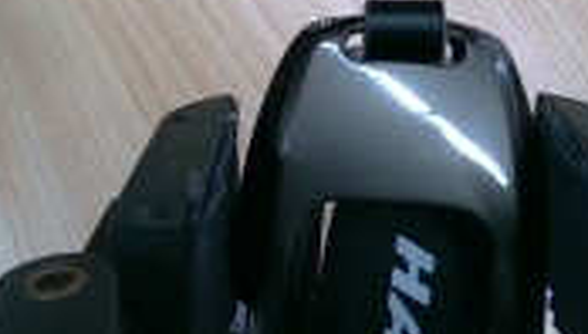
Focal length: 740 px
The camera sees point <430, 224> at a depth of 8.2 centimetres.
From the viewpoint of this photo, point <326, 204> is 8.4 centimetres away.
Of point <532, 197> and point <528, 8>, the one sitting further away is point <528, 8>.
